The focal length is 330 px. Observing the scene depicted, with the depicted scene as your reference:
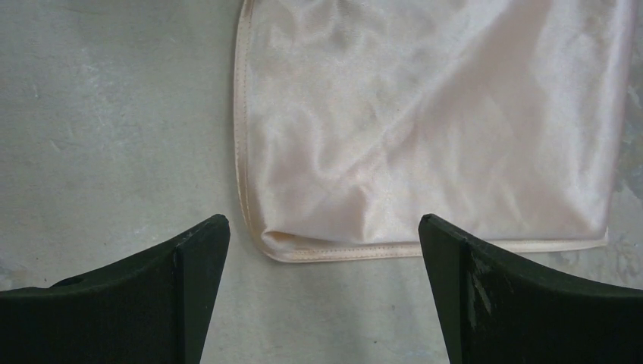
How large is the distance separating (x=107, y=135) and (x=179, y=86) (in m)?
0.048

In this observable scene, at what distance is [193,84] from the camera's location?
18.8 centimetres

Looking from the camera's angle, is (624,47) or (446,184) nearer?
(446,184)

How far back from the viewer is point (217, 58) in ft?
0.622

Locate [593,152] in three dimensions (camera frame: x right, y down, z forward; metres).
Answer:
(0.191, -0.026, 0.233)

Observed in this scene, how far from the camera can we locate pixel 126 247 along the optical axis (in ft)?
0.605

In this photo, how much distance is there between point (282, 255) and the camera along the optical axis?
19.9cm

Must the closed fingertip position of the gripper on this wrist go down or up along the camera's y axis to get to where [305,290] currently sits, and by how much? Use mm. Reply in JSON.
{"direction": "down", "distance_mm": 48}

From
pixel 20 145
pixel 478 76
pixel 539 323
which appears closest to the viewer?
pixel 539 323

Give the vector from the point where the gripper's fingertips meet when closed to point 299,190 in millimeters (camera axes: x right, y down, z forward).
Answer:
(-16, -13, 50)

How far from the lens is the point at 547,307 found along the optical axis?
64mm

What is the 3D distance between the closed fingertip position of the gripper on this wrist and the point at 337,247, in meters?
0.059

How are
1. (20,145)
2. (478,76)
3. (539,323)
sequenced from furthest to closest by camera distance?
1. (478,76)
2. (20,145)
3. (539,323)

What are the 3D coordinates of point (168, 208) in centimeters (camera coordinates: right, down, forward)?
(-9.1, 1.2, 18.7)

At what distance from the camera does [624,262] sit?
0.241 metres

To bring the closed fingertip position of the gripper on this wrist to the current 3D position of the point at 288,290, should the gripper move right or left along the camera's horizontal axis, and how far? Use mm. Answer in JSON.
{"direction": "left", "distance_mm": 22}

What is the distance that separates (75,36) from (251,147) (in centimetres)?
11.1

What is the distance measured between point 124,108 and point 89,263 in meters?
0.089

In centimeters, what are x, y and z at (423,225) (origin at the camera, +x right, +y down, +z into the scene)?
(4.5, 1.8, 15.3)

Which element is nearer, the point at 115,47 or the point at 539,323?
the point at 539,323

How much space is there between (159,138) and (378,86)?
0.133 meters

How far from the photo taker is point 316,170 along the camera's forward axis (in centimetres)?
20.1

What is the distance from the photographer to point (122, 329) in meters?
0.072

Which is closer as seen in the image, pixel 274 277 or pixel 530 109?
pixel 274 277

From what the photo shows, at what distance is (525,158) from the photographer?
0.733 ft

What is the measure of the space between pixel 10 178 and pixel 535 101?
321mm

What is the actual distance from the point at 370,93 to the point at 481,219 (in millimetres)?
110
